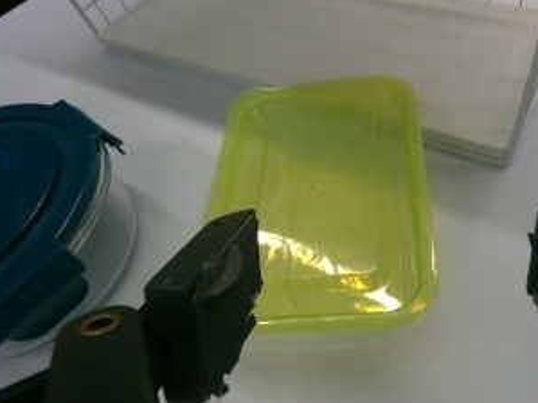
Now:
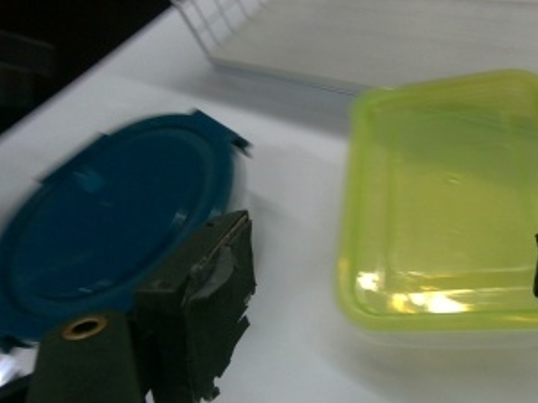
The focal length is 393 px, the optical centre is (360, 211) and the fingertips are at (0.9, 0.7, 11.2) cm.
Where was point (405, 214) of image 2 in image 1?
[273, 215]
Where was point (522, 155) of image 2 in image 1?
[386, 160]
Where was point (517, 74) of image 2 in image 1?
[391, 82]
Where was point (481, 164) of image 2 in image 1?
[348, 167]
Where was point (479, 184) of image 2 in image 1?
[344, 186]
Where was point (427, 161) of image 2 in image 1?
[298, 161]
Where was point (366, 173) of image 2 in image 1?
[235, 173]
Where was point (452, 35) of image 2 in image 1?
[346, 33]
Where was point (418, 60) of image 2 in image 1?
[310, 57]
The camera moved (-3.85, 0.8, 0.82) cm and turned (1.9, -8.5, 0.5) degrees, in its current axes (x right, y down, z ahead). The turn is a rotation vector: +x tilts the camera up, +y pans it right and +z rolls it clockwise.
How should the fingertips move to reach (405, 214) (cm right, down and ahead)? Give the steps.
Match in image 1: (273, 215)
Lens distortion: small
Without the rotation = (273, 215) rotated by (-1.9, 8.5, -0.5) degrees = (333, 228)
Parallax in x = 333 − 405 = -72 px
Pixels from centre = 333 − 360 = -27 px
Depth = (focal length × move right − pixels from centre × move ahead) ÷ parallax = (393 × (-3.85) − (-27) × 0.82) ÷ (-72) = (-1513.05 − (-22.14)) ÷ (-72) = -1490.91 ÷ (-72) = 20.7 cm
Right of the camera = (x − centre x) × depth ÷ focal length = (405 − 360) × 20.7 ÷ 393 = 2.4 cm
Down from the camera = (y − centre y) × depth ÷ focal length = (214 − 211) × 20.7 ÷ 393 = 0.2 cm
From the fingertips = (right, down, depth) − fingertips = (2.4, 0.2, 20.7) − (0.9, 0.7, 11.2) = (1.5, -0.5, 9.5) cm
Would closing now pinch that exact spot? no
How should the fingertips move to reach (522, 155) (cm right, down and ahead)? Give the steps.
Match in image 1: (386, 160)
Lens distortion: small
Without the rotation = (386, 160) rotated by (-1.9, 8.5, -0.5) degrees = (445, 172)
Parallax in x = 445 − 522 = -77 px
Pixels from centre = 445 − 360 = 85 px
Depth = (focal length × move right − pixels from centre × move ahead) ÷ parallax = (393 × (-3.85) − 85 × 0.82) ÷ (-77) = (-1513.05 − 69.7) ÷ (-77) = -1582.75 ÷ (-77) = 20.6 cm
Right of the camera = (x − centre x) × depth ÷ focal length = (522 − 360) × 20.6 ÷ 393 = 8.5 cm
Down from the camera = (y − centre y) × depth ÷ focal length = (155 − 211) × 20.6 ÷ 393 = -2.9 cm
From the fingertips = (right, down, depth) − fingertips = (8.5, -2.9, 20.6) − (0.9, 0.7, 11.2) = (7.6, -3.6, 9.4) cm
Would closing now pinch that exact spot? no
